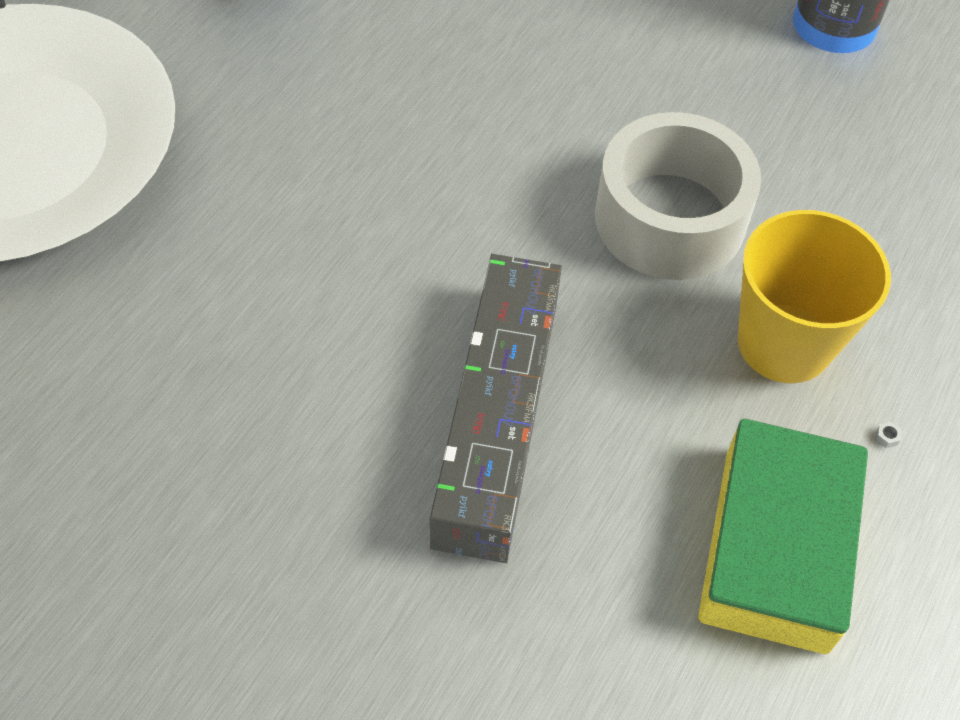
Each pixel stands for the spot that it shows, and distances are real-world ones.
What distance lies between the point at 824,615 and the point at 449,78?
457 millimetres

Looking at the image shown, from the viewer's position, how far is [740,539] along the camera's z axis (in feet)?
2.157

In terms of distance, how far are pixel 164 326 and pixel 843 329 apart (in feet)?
1.317

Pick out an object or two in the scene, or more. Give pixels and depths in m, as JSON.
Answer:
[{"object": "box", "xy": [495, 410], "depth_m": 0.692}, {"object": "nut", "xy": [890, 429], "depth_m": 0.736}]

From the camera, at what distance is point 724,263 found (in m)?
0.798

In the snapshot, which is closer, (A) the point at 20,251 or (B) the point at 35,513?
(B) the point at 35,513

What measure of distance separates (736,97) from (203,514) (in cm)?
46.9

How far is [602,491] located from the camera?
2.339 feet

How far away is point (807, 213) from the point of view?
725mm

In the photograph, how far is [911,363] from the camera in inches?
30.11

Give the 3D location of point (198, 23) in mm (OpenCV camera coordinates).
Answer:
(-205, -245, 907)

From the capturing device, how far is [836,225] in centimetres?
72.6

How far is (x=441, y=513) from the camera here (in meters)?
0.658

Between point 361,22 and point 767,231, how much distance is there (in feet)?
1.179

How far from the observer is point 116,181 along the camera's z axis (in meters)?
0.809

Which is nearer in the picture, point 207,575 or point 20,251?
point 207,575

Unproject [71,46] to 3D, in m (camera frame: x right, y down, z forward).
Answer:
(-0.286, -0.220, 0.874)
